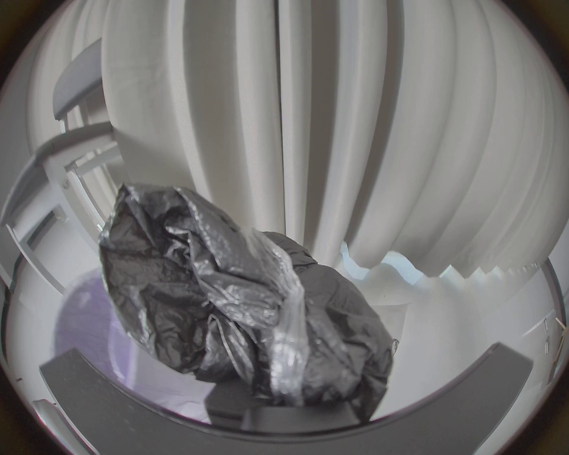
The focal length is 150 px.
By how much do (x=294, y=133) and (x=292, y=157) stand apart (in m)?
0.030

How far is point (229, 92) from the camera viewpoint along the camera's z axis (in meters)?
0.186

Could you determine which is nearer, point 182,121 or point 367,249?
point 182,121

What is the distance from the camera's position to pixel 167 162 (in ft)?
0.947

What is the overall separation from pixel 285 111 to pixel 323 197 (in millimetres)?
155

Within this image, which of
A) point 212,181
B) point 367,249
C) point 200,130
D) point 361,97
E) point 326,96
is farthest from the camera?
point 367,249

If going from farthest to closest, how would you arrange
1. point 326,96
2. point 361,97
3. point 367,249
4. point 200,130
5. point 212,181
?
point 367,249, point 212,181, point 200,130, point 326,96, point 361,97

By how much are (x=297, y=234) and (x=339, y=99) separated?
8.58 inches

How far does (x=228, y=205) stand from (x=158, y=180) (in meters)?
0.203

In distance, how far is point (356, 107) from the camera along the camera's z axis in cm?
14.5

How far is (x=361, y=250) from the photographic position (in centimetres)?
36.7

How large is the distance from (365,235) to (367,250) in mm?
42

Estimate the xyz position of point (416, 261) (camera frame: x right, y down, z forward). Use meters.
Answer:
(0.403, 0.101, 0.373)

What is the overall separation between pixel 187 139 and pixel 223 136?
0.060 metres

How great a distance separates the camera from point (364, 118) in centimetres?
15.1

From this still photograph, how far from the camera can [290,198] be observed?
230 mm

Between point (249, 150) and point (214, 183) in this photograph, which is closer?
point (249, 150)

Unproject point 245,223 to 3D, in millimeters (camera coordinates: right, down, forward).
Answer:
(-92, -11, 358)

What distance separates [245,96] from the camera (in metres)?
0.146

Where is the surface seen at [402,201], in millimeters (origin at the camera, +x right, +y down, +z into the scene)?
(224, -49, 246)

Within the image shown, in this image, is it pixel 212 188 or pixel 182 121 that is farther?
pixel 212 188

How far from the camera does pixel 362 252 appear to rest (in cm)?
36.8

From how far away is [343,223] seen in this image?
259mm
